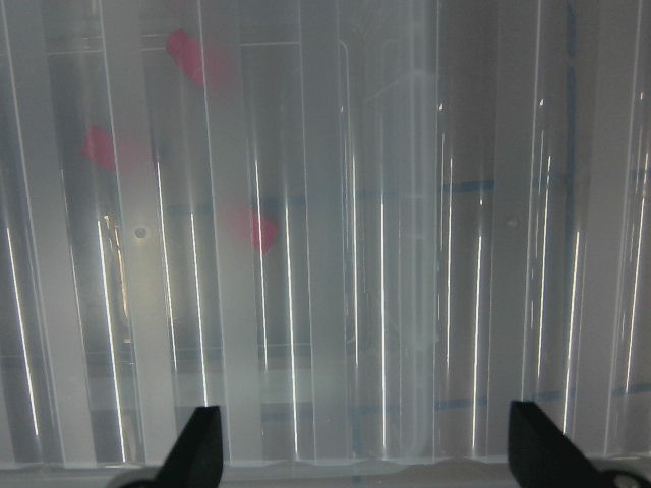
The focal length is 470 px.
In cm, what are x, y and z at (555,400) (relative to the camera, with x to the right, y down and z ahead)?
(25.1, 17.9, 52.6)

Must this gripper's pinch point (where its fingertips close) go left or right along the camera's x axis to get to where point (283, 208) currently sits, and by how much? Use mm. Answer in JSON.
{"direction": "left", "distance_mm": 60}

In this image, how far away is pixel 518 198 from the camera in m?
0.49

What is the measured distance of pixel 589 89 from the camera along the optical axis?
0.47 metres

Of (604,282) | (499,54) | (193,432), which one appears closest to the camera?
(193,432)

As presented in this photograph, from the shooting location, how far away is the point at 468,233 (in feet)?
1.61

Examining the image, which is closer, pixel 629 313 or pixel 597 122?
pixel 597 122

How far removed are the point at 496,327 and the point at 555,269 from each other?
8.8cm

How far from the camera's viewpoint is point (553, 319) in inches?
20.06

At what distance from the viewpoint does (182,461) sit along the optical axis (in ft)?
0.37

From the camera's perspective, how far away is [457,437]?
1.744ft

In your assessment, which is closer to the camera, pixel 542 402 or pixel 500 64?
pixel 500 64

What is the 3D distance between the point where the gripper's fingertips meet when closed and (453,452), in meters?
0.44

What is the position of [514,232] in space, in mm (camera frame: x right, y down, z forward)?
(191, -9, 493)

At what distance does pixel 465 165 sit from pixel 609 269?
19.5cm

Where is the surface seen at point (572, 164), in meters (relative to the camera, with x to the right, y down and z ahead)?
(0.247, -0.079, 0.482)

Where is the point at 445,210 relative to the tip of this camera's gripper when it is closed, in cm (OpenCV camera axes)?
(10.7, -9.1, 32.9)

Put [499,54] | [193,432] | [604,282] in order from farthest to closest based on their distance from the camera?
[604,282]
[499,54]
[193,432]

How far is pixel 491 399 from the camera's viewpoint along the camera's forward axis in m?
0.52

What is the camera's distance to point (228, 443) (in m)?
0.52

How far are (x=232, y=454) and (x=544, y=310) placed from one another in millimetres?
377

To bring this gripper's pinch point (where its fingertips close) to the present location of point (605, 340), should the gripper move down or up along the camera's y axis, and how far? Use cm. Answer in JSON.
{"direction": "down", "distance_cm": 4.9}

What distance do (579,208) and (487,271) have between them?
11.4 centimetres

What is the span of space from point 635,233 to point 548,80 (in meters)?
0.19

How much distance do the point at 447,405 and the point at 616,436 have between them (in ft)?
0.66

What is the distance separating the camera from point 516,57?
463mm

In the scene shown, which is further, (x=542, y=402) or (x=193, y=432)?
(x=542, y=402)
